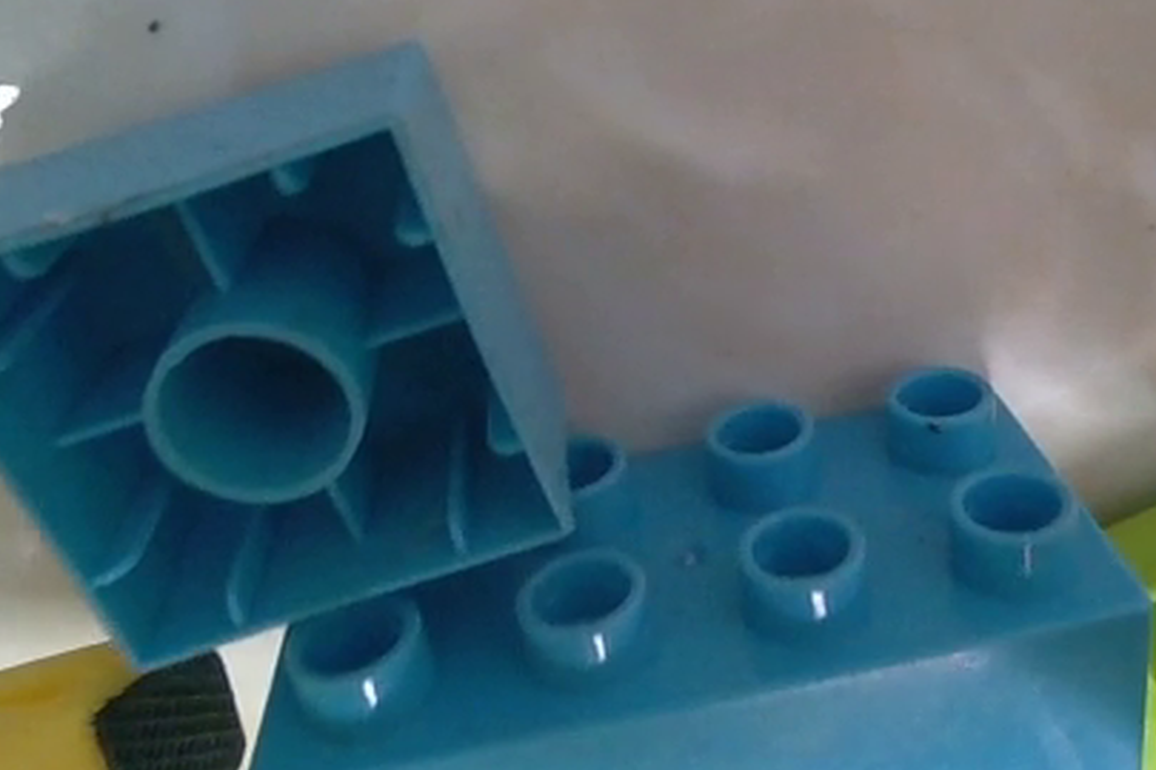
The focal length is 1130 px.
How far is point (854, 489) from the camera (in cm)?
9.3
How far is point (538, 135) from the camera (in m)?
0.089
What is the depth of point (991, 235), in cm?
10.0
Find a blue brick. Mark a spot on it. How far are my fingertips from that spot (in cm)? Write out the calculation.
Where the fingertips would meet: at (738, 698), depth ~ 9.4 cm
Blue brick: at (206, 443), depth ~ 7.2 cm
Ahead = object depth - fingertip depth = 7.2 - 9.4 = -2.2 cm
Right of the fingertips ~ -3.4 cm
Down from the fingertips ~ -2.4 cm
Straight-line distance = sqrt(ahead**2 + right**2 + down**2) = sqrt((-2.2)**2 + (-3.4)**2 + (-2.4)**2) = 4.7 cm
